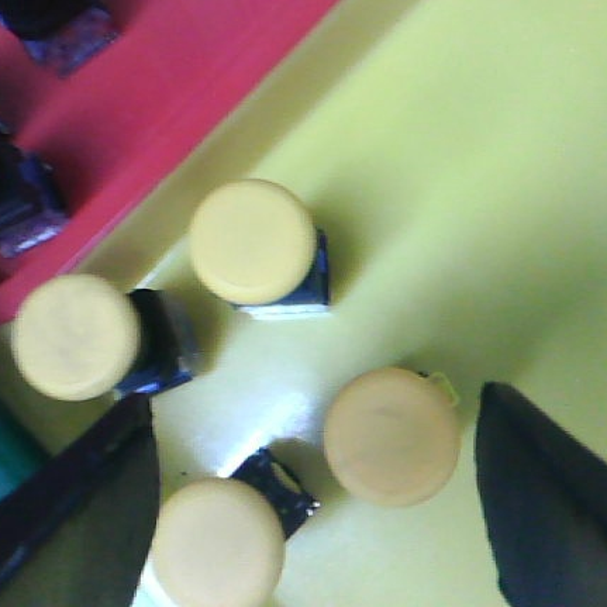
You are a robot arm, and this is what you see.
1. For the next grasp on the red tray located at x=220, y=16, shift left or shift right? Tell me briefly.
Hmm, left.
2. Whether the yellow tray located at x=571, y=185 is to the gripper's right.
yes
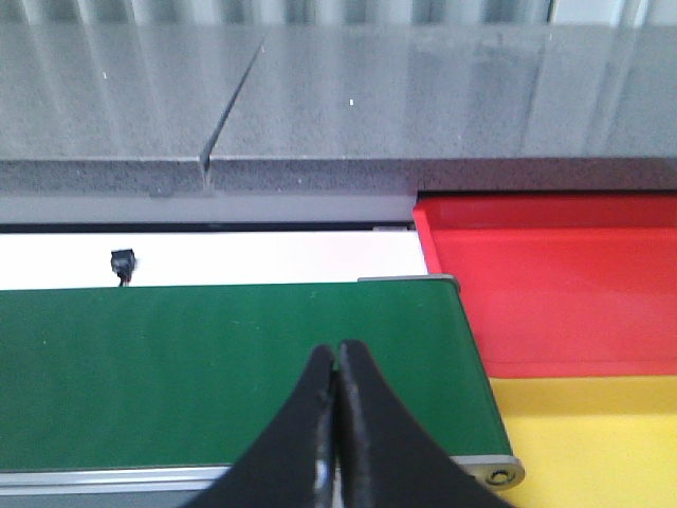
3. For the next grasp on the yellow plastic tray located at x=592, y=446, shift left or shift right? Tell me briefly.
Hmm, right.
4. Whether the red plastic tray located at x=550, y=279 is to the gripper's right.
yes
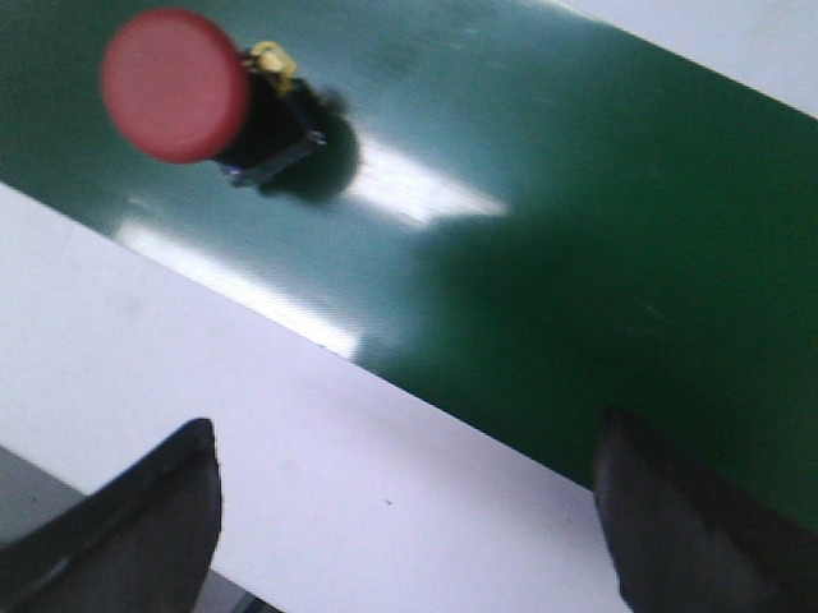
5. For the next grasp on the red button located at x=175, y=86, shift left or shift right? Tell me briefly.
Hmm, left.
